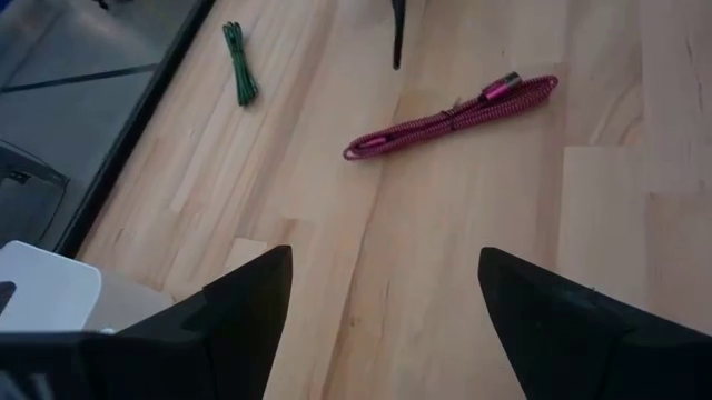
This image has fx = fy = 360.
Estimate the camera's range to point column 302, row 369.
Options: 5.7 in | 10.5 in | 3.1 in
10.5 in
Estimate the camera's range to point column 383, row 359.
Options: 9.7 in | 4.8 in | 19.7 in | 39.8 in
9.7 in
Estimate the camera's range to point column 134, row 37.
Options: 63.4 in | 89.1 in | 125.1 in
125.1 in
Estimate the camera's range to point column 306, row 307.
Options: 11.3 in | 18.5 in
11.3 in
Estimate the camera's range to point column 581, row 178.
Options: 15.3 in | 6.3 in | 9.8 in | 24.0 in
9.8 in
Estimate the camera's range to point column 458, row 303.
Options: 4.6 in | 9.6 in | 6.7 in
9.6 in
